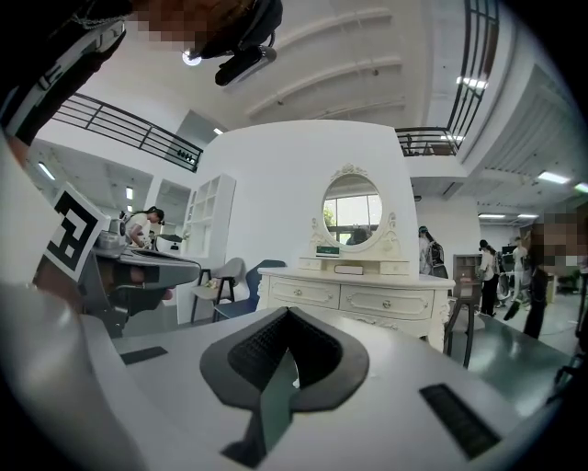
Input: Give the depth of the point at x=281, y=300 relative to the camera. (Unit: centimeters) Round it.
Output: 70 cm
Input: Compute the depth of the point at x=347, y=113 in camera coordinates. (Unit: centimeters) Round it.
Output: 320 cm
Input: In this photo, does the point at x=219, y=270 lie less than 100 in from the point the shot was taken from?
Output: Yes
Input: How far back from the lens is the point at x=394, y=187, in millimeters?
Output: 819 mm
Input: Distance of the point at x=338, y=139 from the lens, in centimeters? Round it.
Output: 109 cm
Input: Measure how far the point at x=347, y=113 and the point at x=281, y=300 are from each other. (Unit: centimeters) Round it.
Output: 511 cm
